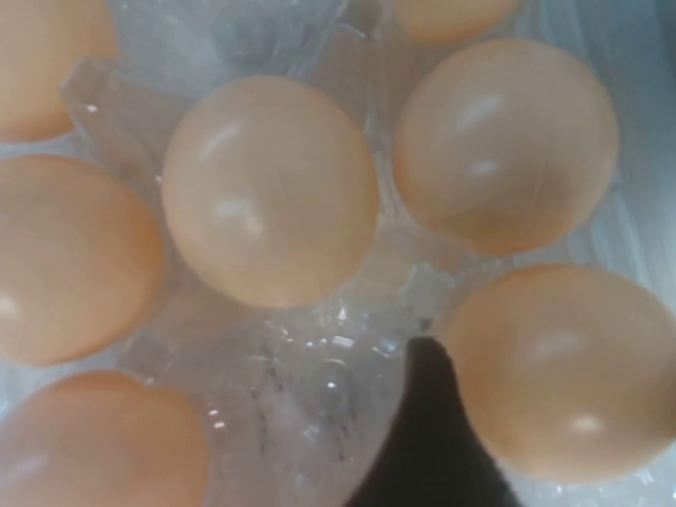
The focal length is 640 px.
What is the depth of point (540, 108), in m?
0.116
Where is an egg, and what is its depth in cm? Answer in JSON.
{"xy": [508, 139], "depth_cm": 11.6}
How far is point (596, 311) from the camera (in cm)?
11.7
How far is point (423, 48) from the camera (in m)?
0.146
